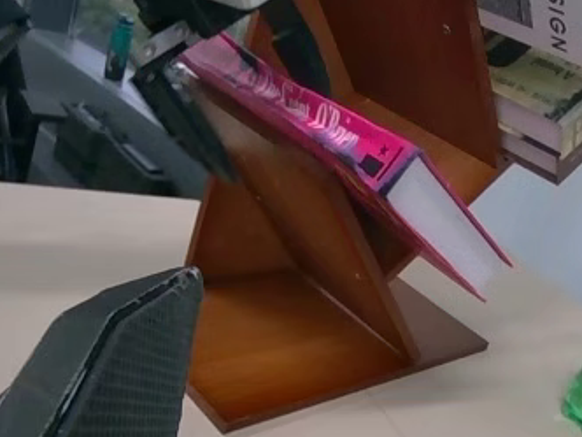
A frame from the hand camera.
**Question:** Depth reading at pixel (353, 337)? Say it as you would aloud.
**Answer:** fifty-six centimetres

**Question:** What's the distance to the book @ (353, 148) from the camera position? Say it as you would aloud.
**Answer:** thirty-four centimetres

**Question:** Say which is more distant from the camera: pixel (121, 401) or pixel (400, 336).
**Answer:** pixel (400, 336)

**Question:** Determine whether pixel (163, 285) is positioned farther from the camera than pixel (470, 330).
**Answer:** no

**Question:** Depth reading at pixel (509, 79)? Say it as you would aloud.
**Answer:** forty-five centimetres

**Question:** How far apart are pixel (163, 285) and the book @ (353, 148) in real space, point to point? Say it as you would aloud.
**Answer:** twenty-six centimetres

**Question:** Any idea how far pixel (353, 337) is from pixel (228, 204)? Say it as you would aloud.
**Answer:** fourteen centimetres

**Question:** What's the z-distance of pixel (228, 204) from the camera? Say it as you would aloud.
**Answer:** fifty-five centimetres

